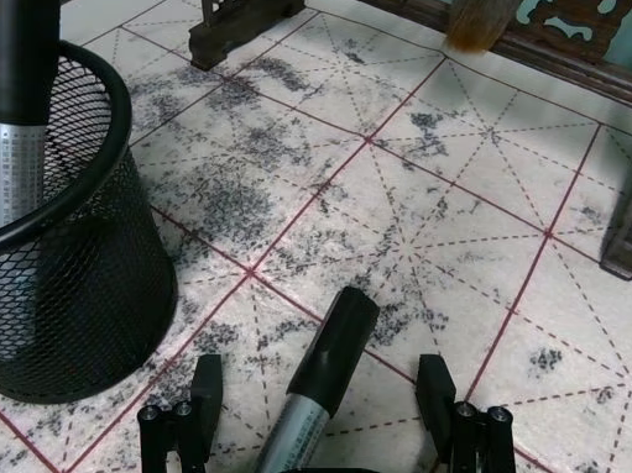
> Please report the distance between the lens and pixel <313, 77>.
Options: 29.5 cm | 56.7 cm
29.5 cm
> Tell me the distance from the camera to pixel <260, 204>.
Options: 46.0 cm | 23.3 cm
23.3 cm
> please estimate depth for pixel <487, 305>
Options: 9.9 cm | 20.8 cm
20.8 cm
> the depth at pixel <555, 329>?
Options: 63.4 cm | 11.5 cm | 35.9 cm | 20.4 cm
20.4 cm
> Tell me the distance between pixel <234, 1> and pixel <296, 182>.
Options: 7.2 cm | 13.4 cm | 25.2 cm
13.4 cm
> How far into the scene is pixel <234, 1>, counting from the camera?
Options: 29.2 cm | 47.4 cm
29.2 cm
